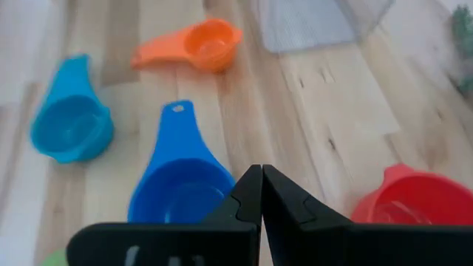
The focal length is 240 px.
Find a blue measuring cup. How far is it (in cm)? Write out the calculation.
Pixel: (72, 125)
Endpoints: (47, 96), (112, 127)
Size in the image = √((112 − 47)² + (127 − 96)²) = 72 px
Physical size ≈ 6.9 cm
Distance from the camera = focal length × physical size ÷ size in the image = 240 × 6.9 ÷ 72 = 23.0 cm
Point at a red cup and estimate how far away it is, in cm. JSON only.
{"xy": [417, 198], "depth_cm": 18.5}
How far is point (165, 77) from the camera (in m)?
0.279
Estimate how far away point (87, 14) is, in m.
0.334
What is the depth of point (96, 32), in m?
0.317
